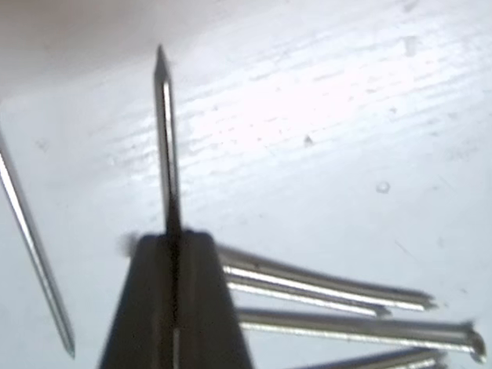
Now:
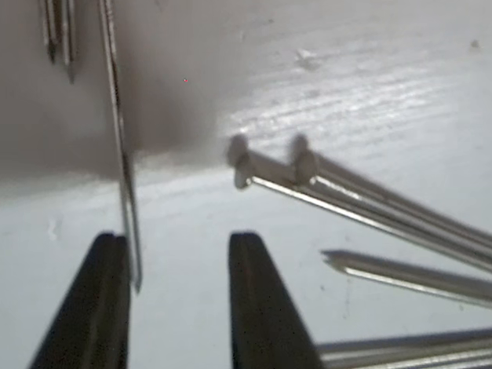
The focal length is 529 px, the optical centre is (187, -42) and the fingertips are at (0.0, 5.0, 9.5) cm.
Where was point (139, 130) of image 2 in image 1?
[47, 238]
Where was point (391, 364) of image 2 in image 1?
out of view
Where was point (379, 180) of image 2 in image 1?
[251, 252]
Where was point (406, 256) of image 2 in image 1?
[290, 306]
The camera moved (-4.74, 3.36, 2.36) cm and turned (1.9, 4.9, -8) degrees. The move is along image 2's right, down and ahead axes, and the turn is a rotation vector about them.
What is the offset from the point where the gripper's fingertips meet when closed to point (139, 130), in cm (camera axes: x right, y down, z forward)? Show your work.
Match in image 1: (47, 238)
Lens distortion: small
Without the rotation = (47, 238) rotated by (-1.9, -4.9, 8) degrees = (-47, 243)
Disparity in x = -47 − 139 = -186 px
Pixels from centre = -47 − 187 = -234 px
Depth = (focal length × move right − pixels from centre × move ahead) ÷ disparity = (529 × (-4.74) − (-234) × 2.36) ÷ (-186) = (-2507.46 − (-552.24)) ÷ (-186) = -1955.22 ÷ (-186) = 10.5 cm
Right of the camera ≈ -1.0 cm
Down from the camera ≈ 3.2 cm
Offset = (right, down, depth) − fingertips = (-1.0, 3.2, 10.5) − (0.0, 5.0, 9.5) = (-1.0, -1.8, 1.0) cm
Between the fingers? no
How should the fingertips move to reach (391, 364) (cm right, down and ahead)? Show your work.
Match in image 1: out of view, so can't triangulate
Depth by eye ≈ 12.8 cm
Right of the camera ≈ 5.0 cm
Down from the camera ≈ 9.2 cm
Offset = (right, down, depth) − fingertips = (5.0, 9.2, 12.8) − (0.0, 5.0, 9.5) = (5.0, 4.2, 3.3) cm
Between the fingers? no
